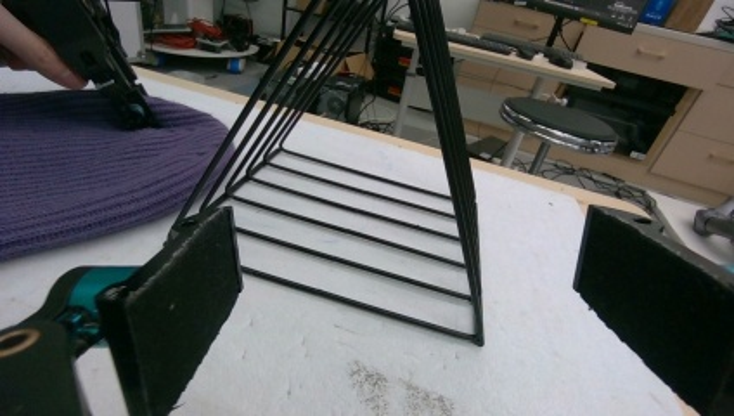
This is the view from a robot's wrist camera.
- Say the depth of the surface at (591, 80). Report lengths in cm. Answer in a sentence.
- From the viewpoint of this photo, the surface at (591, 80) is 128.5 cm away.
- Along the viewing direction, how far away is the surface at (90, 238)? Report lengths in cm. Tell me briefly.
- The depth of the surface at (90, 238) is 21.9 cm.
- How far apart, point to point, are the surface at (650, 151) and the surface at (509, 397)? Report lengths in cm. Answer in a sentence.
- The distance of the surface at (650, 151) from the surface at (509, 397) is about 266.9 cm.
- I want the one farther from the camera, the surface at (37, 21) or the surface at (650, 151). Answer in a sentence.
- Of the surface at (37, 21) and the surface at (650, 151), the more remote from the camera is the surface at (650, 151).
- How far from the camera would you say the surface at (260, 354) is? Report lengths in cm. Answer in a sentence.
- Along the camera's viewing axis, the surface at (260, 354) is 17.7 cm out.
